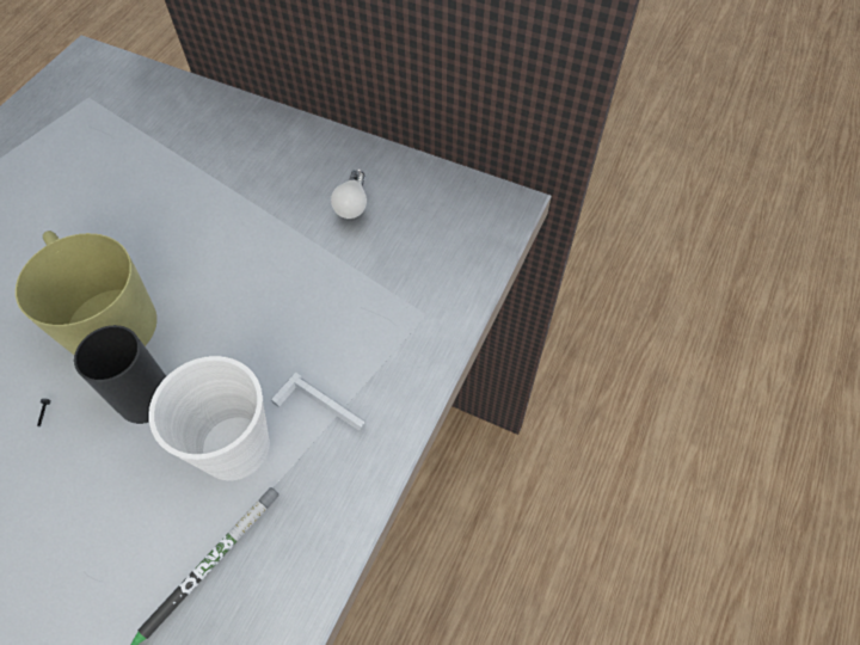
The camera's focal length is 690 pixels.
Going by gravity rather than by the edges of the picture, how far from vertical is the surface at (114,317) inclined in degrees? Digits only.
4
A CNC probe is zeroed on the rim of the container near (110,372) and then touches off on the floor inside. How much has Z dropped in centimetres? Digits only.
7
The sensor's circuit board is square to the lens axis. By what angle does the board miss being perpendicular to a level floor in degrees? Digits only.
59
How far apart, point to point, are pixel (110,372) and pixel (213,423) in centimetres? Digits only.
9
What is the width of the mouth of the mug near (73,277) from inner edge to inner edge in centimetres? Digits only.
8
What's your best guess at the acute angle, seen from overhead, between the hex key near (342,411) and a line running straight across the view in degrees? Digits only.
35
